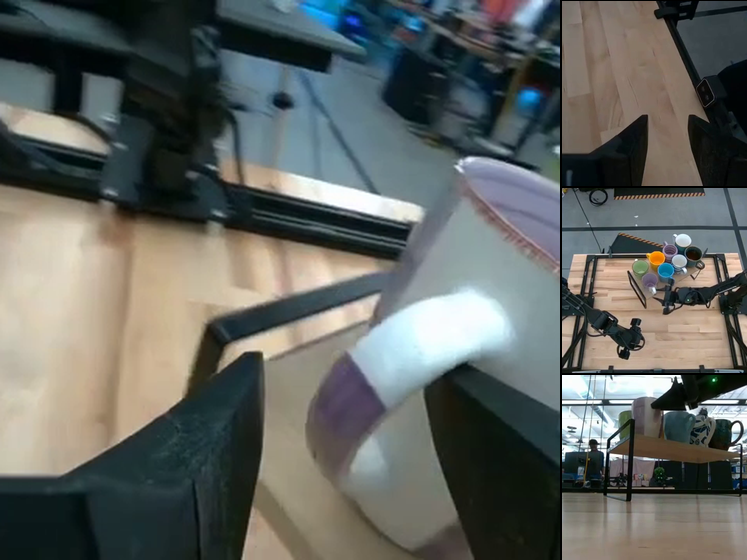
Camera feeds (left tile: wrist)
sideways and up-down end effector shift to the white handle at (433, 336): Right: 0.5 inches, then up: 0.5 inches.
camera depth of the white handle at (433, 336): 3.7 inches.
